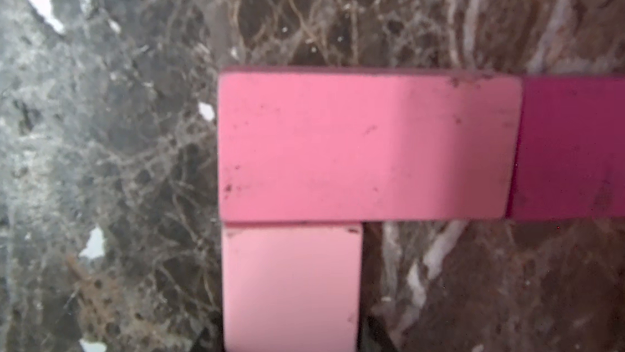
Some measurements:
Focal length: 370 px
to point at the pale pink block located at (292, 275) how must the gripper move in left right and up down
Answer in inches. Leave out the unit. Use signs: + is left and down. [+0.0, -1.0]
